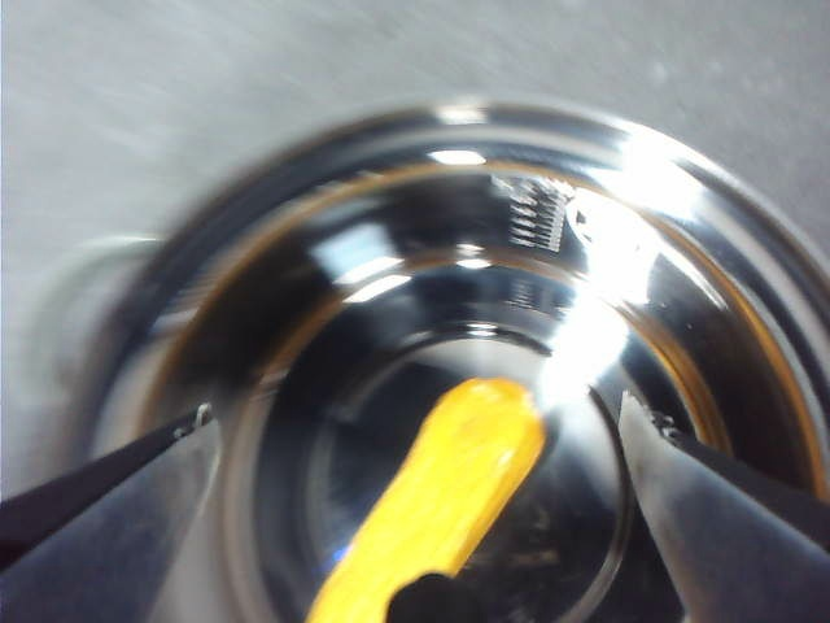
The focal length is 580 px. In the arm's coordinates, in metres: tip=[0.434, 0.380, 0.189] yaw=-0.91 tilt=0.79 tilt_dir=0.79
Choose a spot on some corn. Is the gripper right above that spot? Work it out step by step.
Corn: at (435, 500)
Spot straight below the gripper: (449, 469)
Gap right in the image: about -0.005 m
Gap up in the image: about -0.010 m
Image right, in the arm's axes = (cos(yaw), sin(yaw)) = (cos(-0.91), sin(-0.91)) = (0.614, -0.790)
Image up, in the arm's axes = (-sin(yaw), cos(yaw)) = (0.790, 0.614)
Move = gap right * image right + gap up * image up = -0.005 * (0.614, -0.790) + (-0.010) * (0.790, 0.614) = (-0.011, -0.002) m
Target = tip + move = (0.434, 0.380) + (-0.011, -0.002) = (0.423, 0.378) m
Length of the move = sqrt((-0.011)^2 + (-0.002)^2) = 0.011 m
Lined up (within 0.02 m)? 0.011 < 0.02, so yes
